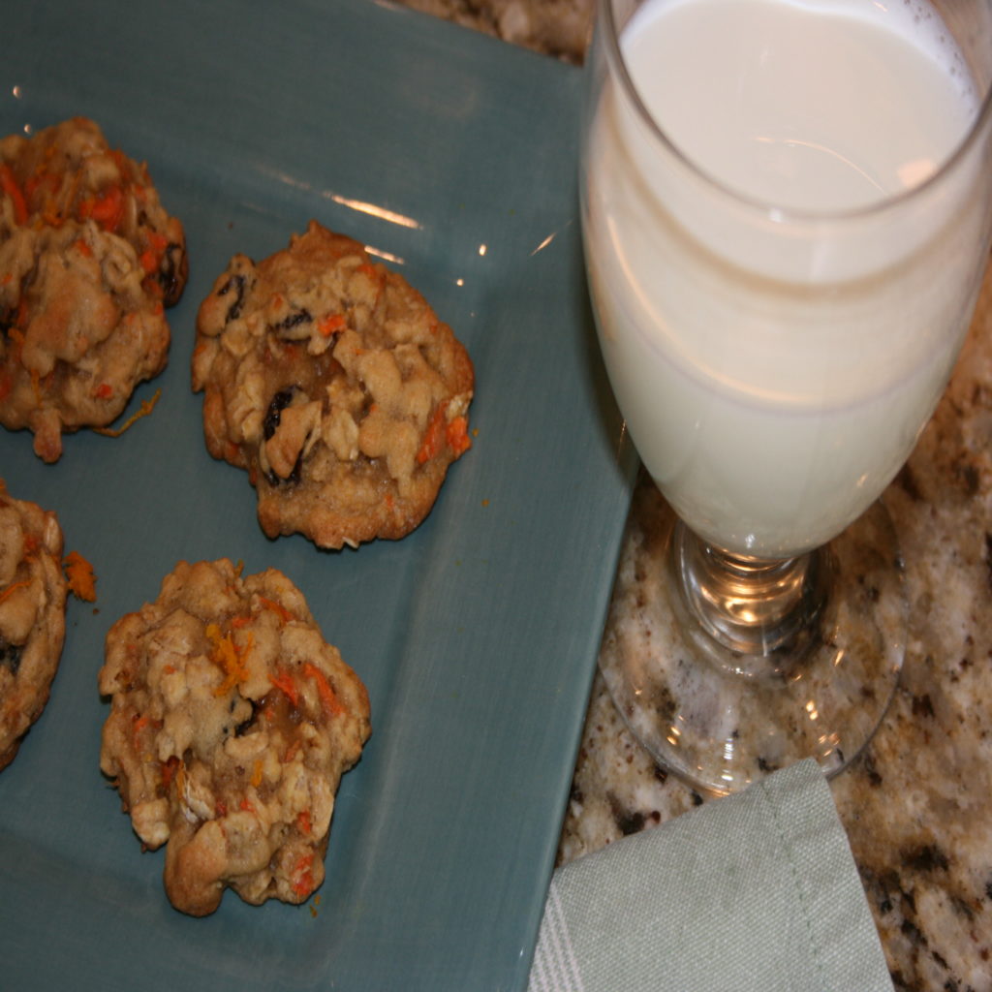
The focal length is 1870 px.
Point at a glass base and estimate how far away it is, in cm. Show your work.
Position in the image: (754, 685)
Endpoints: (603, 672), (903, 646)
Span in the image = √((903 - 603)² + (672 - 646)²) = 301 px
True span ≈ 6.7 cm
Depth = focal length × true span / span in the image = 1870 × 6.7 / 301 = 41.6 cm
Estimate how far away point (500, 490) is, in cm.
39.9
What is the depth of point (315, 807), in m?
0.370
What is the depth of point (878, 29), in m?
0.326
